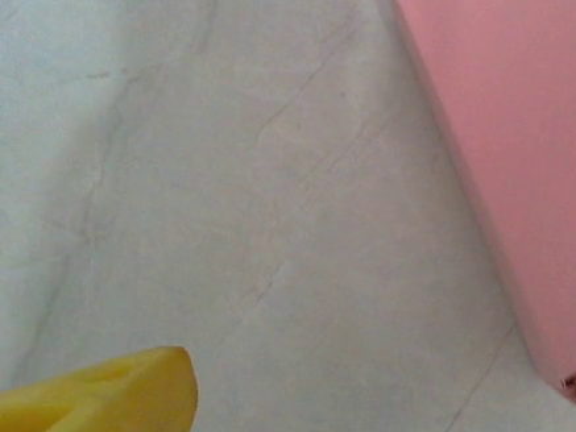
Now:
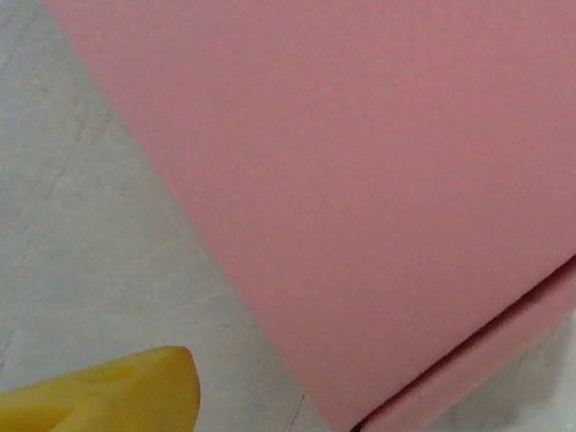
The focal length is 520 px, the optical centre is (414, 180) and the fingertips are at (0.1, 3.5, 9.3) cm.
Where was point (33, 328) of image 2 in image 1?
[295, 264]
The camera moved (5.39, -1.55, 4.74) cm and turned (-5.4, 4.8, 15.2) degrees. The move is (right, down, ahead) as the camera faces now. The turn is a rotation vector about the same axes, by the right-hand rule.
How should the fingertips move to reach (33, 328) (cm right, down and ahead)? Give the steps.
Same point in image 1: (295, 264)
Lens distortion: small
Corrected for the turn = (295, 264) rotated by (5.4, -4.8, -15.2) degrees = (271, 250)
Disparity in x = 271 - 33 = 238 px
Pixels from centre = 271 - 414 = -143 px
Depth = (focal length · move right - pixels from centre · move ahead) / disparity = (520 · 5.39 - (-143) · 4.74) / 238 = (2802.8 - (-677.82)) / 238 = 3480.62 / 238 = 14.6 cm
Right of the camera ≈ -10.9 cm
Down from the camera ≈ 4.2 cm
From the fingertips = (right, down, depth) - fingertips = (-10.9, 4.2, 14.6) - (0.1, 3.5, 9.3) = (-11.0, 0.7, 5.3) cm
Would the fingertips close on that exact spot? no
